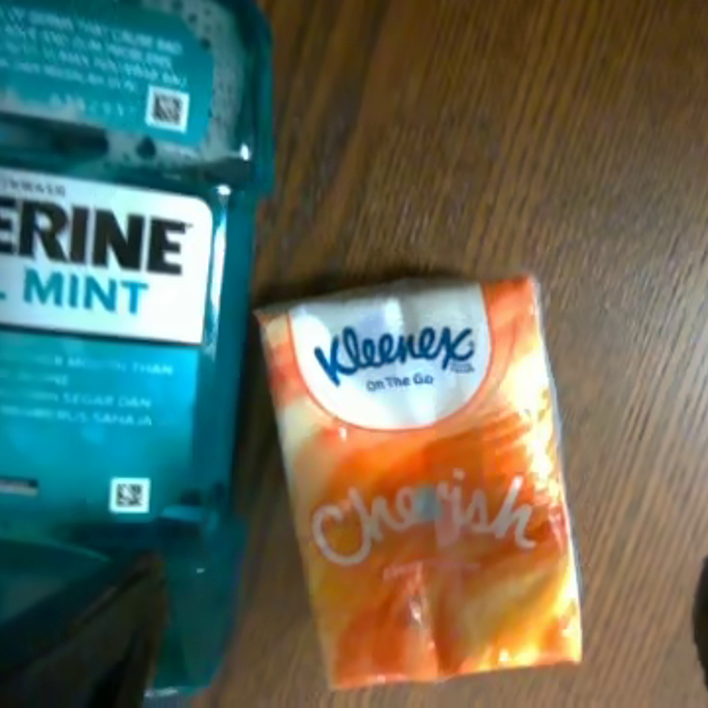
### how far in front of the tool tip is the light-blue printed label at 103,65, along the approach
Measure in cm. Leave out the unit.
3.7

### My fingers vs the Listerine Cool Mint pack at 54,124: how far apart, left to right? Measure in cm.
5.9 to the left

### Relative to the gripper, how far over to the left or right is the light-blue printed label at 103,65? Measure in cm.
5.1 to the left

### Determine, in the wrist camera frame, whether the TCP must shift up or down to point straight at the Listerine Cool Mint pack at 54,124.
up

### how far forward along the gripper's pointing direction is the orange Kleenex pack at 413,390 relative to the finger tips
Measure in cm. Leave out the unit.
3.0

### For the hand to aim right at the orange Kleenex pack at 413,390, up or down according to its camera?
up

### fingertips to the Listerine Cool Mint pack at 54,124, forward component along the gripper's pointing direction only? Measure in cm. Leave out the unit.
3.4

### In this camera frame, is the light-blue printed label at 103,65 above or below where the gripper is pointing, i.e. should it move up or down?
up

